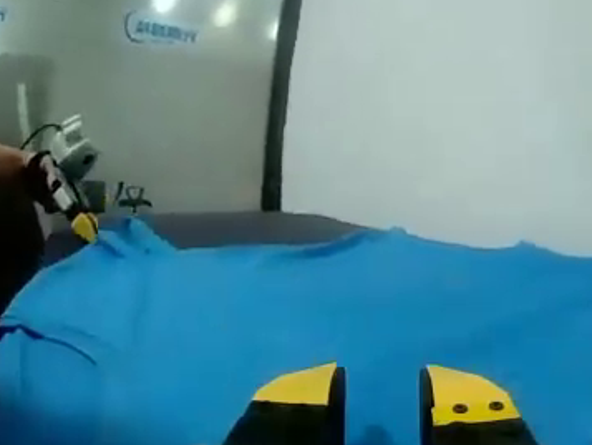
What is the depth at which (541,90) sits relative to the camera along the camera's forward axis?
1.542 feet

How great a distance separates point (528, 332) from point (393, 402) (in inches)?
5.02

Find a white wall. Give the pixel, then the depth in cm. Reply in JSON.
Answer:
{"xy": [572, 58], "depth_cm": 40.9}

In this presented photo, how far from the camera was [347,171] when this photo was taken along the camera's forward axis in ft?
2.98

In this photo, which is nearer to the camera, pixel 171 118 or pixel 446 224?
pixel 446 224

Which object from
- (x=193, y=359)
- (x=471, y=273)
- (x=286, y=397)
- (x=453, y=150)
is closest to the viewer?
(x=286, y=397)

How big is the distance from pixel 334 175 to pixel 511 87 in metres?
0.53

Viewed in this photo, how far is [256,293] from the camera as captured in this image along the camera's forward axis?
0.31 metres

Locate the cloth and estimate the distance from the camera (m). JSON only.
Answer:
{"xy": [322, 308], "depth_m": 0.279}

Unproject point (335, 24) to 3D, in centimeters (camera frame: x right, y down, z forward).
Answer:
(9.0, -59.2, 93.1)

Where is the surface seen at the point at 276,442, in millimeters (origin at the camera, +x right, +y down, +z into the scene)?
(-8, 49, 68)

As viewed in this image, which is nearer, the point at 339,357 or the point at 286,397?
the point at 286,397

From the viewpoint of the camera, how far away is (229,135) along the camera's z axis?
111.1 cm

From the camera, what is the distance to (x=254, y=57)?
1.09m

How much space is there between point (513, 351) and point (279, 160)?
105.0 cm

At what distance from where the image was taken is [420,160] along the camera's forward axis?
0.71m

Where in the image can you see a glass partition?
(108, 25)

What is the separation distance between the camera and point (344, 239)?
0.54 meters

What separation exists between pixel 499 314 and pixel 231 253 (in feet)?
1.03

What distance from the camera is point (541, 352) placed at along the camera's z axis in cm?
16.9
